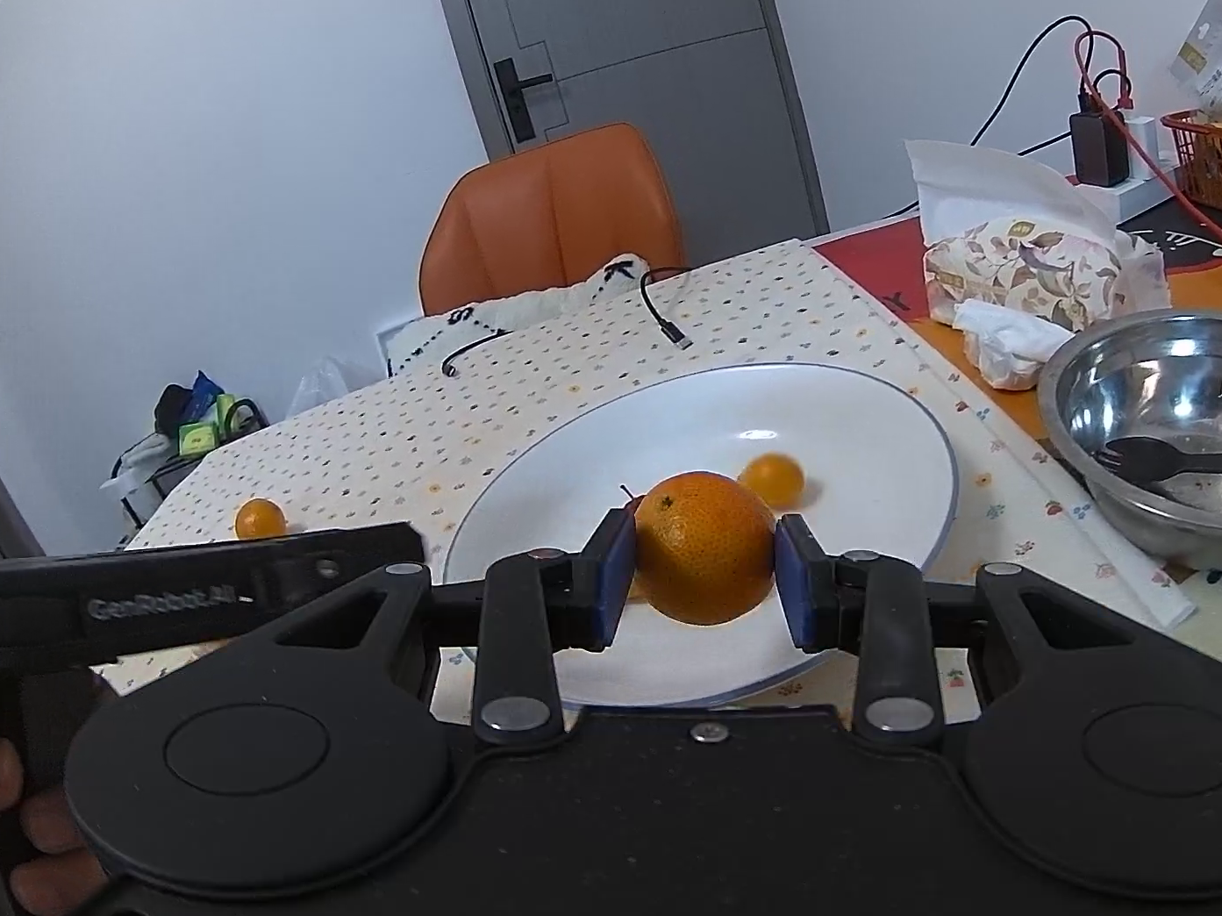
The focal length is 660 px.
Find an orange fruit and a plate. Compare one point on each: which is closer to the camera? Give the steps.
Orange fruit: at (702, 532), depth ~ 12.5 cm
Plate: at (877, 461), depth ~ 26.3 cm
Depths: 12.5 < 26.3
Closer: orange fruit
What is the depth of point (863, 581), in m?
0.095
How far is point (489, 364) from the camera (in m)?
0.572
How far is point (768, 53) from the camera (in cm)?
171.3
